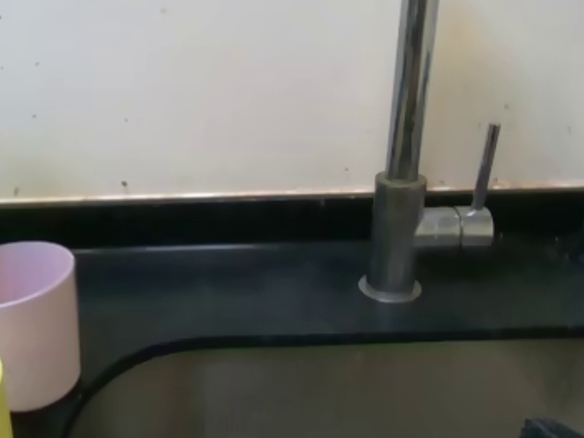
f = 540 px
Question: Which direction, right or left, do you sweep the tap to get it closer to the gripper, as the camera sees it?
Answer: left

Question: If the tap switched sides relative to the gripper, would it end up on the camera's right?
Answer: no

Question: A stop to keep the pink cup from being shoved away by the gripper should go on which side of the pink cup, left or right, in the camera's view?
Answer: left

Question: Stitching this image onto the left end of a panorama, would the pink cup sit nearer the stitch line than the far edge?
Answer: no

